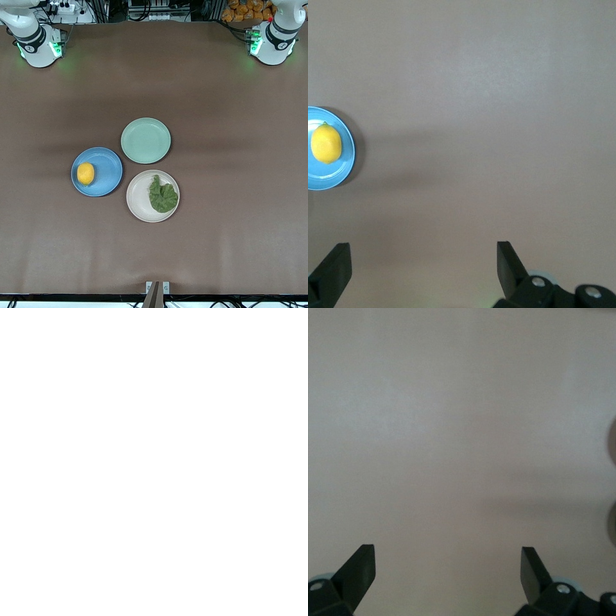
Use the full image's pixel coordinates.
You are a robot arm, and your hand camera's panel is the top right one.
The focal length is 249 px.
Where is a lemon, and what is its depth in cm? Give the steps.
Location: (326, 142)
Edges: (313, 132), (339, 157)
Span in the image = √((339 - 313)² + (157 - 132)²) = 36 px
Real span ≈ 7.4 cm
Depth = focal length · real span / span in the image = 249 · 7.4 / 36 = 51.2 cm
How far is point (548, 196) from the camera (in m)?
0.606
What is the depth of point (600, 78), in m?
0.546
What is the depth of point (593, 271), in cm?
64.5
